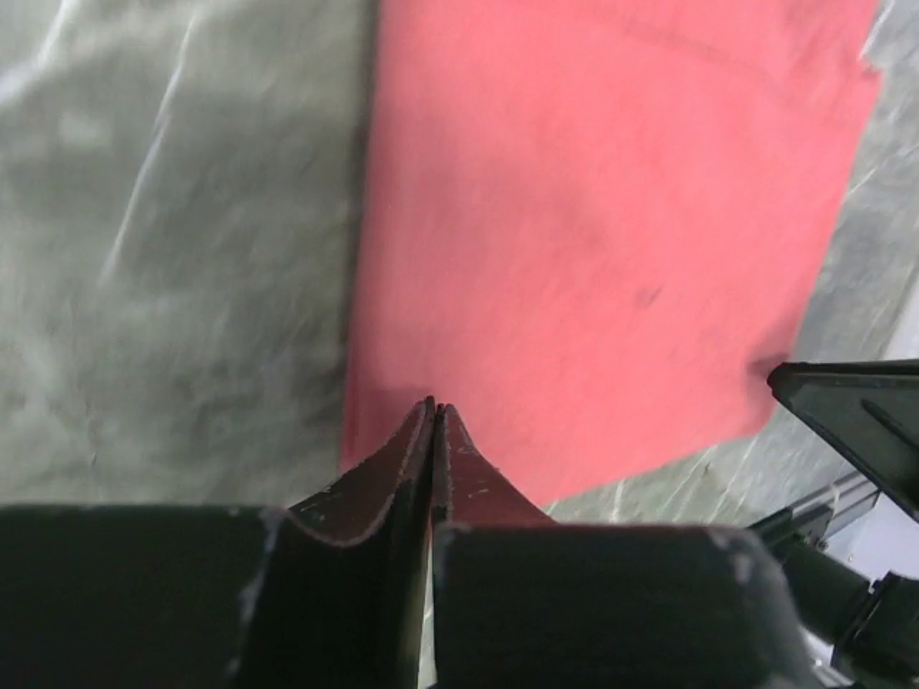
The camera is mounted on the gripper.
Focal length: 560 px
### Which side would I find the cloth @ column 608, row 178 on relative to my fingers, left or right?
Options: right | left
right

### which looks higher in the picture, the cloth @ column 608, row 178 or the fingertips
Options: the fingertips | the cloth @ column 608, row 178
the cloth @ column 608, row 178

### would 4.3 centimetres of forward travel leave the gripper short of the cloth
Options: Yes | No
Yes

